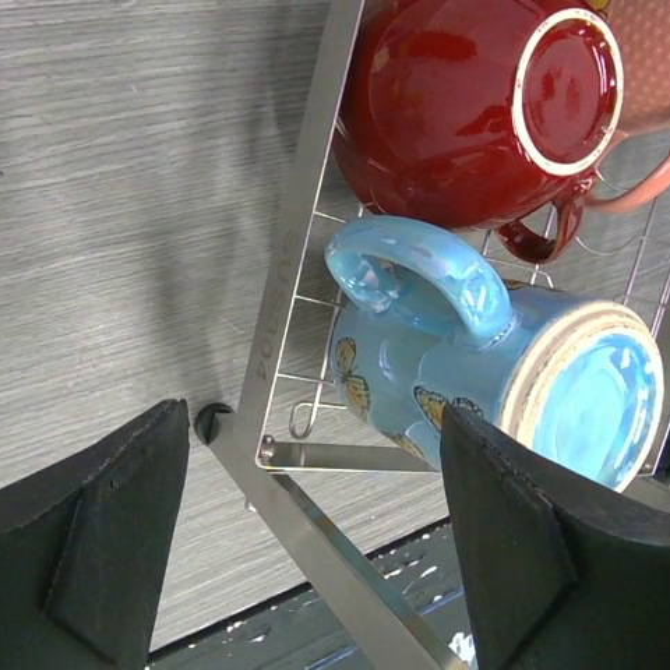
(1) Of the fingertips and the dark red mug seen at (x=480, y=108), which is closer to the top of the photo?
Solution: The dark red mug seen at (x=480, y=108).
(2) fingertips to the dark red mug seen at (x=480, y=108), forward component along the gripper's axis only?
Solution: 114 mm.
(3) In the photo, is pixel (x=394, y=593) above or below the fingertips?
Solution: Below.
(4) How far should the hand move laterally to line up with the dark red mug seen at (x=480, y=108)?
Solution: 58 mm right.
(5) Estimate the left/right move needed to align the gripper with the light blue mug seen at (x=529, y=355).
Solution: 69 mm right.
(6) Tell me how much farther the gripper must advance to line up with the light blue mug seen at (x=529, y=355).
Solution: 38 mm.
